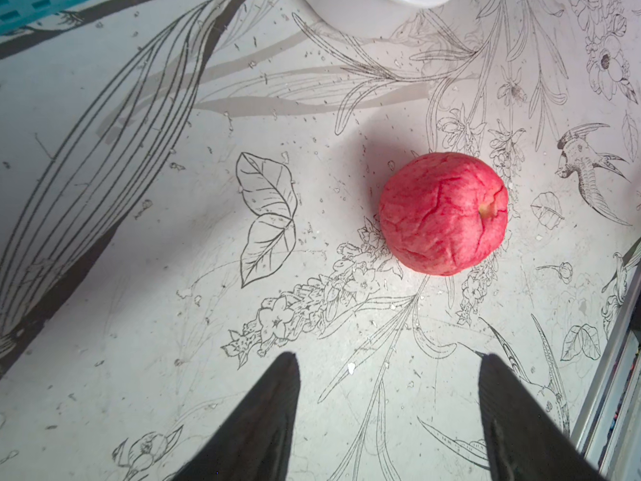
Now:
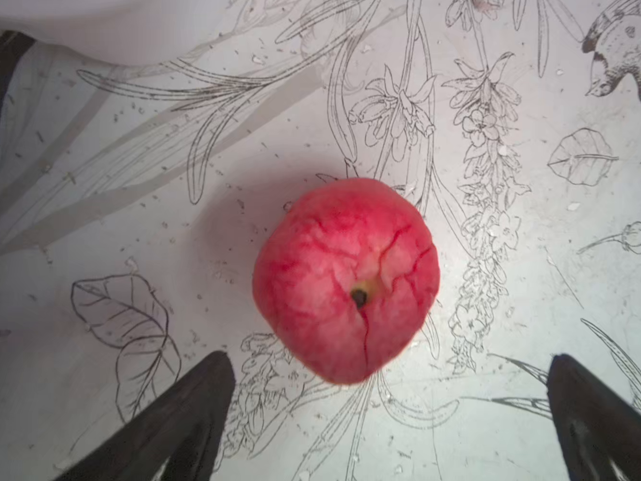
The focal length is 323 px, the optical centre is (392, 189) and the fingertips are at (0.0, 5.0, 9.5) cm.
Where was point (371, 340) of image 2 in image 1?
[482, 239]
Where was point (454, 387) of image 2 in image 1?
[456, 333]
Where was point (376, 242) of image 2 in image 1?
[494, 186]
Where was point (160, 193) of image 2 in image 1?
[318, 117]
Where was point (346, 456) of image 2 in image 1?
[381, 361]
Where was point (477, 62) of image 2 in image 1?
[508, 126]
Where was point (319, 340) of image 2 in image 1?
[461, 226]
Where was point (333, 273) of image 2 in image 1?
[476, 191]
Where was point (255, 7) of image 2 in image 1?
[404, 32]
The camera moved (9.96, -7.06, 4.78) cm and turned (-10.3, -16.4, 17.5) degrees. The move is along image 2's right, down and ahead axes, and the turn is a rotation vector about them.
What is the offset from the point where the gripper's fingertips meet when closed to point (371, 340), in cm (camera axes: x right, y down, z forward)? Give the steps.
Match in image 1: (482, 239)
Lens distortion: small
Without the rotation = (482, 239) rotated by (10.3, 16.4, -17.5) degrees = (595, 135)
Disparity in x = 595 - 371 = 224 px
Pixels from centre = 595 - 392 = 203 px
Depth = (focal length · move right - pixels from centre · move ahead) / disparity = (323 · 9.96 - 203 · 4.78) / 224 = (3217.08 - 970.34) / 224 = 2246.74 / 224 = 10.0 cm
Right of the camera ≈ -0.6 cm
Down from the camera ≈ 4.4 cm
From the fingertips = (right, down, depth) - fingertips = (-0.6, 4.4, 10.0) - (0.0, 5.0, 9.5) = (-0.6, -0.6, 0.5) cm
Between the fingers? maybe
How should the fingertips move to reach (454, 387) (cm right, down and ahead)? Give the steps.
Match in image 1: (456, 333)
Lens distortion: small
Without the rotation = (456, 333) rotated by (10.3, 16.4, -17.5) degrees = (589, 240)
Disparity in y = 240 - 387 = -147 px
Pixels from centre = 240 - 189 = 51 px
Depth = (focal length · move down - pixels from centre · move ahead) / disparity = (323 · (-7.06) - 51 · 4.78) / (-147) = (-2280.38 - 243.78) / (-147) = -2524.16 / (-147) = 17.2 cm
Right of the camera ≈ 3.3 cm
Down from the camera ≈ 9.9 cm
From the fingertips = (right, down, depth) - fingertips = (3.3, 9.9, 17.2) - (0.0, 5.0, 9.5) = (3.3, 4.9, 7.7) cm
Between the fingers? no
